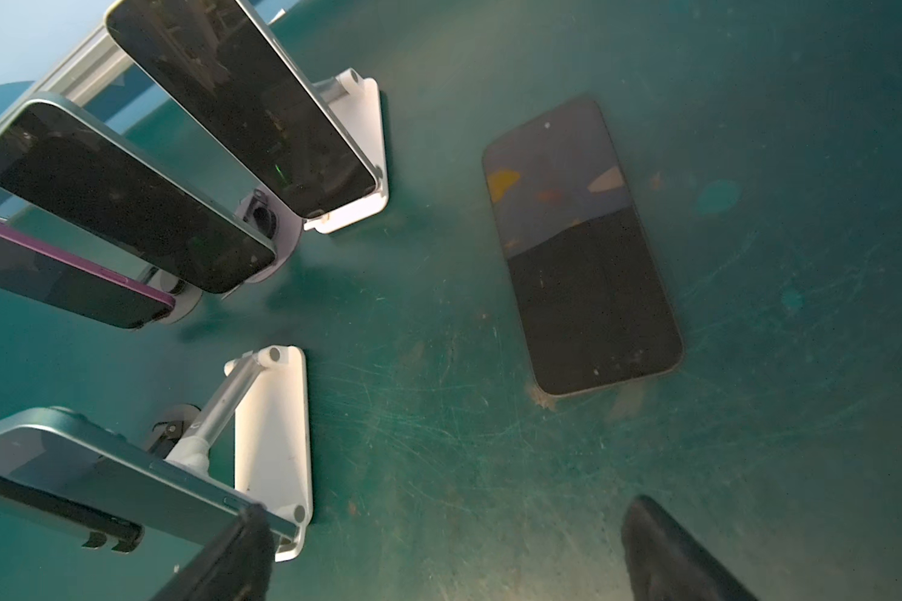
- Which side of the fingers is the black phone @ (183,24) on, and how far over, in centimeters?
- Left: 12.1 cm
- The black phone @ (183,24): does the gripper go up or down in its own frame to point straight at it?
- Up
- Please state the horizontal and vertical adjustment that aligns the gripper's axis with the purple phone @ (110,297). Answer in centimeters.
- Left: 24.8 cm and down: 5.8 cm
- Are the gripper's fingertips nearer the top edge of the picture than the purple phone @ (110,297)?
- No
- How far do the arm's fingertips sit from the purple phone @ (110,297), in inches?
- About 13.2 in
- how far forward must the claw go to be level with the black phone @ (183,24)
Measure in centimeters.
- About 16.9 cm
